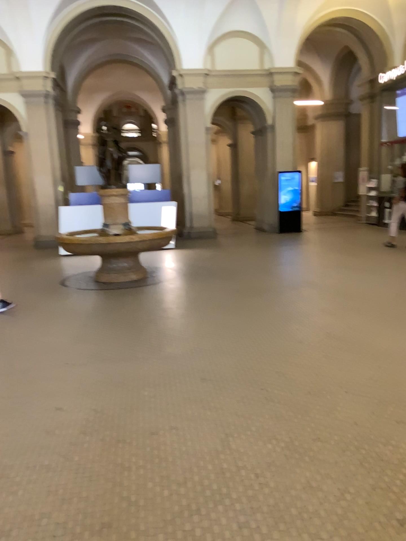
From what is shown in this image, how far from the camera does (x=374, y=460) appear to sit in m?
2.32

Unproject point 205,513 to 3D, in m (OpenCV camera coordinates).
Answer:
(0.01, 1.10, 2.01)

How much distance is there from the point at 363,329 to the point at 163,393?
214 centimetres

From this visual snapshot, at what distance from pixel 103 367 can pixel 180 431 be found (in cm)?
124

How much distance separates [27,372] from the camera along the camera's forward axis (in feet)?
12.1

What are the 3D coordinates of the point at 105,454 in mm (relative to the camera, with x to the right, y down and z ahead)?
(-544, 1029, 2492)

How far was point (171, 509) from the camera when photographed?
6.72 feet

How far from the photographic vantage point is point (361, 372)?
3383 mm

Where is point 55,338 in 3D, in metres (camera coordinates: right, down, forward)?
(-1.49, 0.70, 4.51)

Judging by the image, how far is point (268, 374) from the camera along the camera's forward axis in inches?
136

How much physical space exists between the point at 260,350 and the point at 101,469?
1.91 metres

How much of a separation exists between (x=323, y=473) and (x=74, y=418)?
1578 millimetres

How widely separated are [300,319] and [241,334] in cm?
73

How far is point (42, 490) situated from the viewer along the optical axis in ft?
7.30

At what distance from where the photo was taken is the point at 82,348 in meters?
4.18

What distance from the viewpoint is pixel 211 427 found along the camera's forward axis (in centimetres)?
273

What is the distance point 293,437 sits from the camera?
8.42 ft
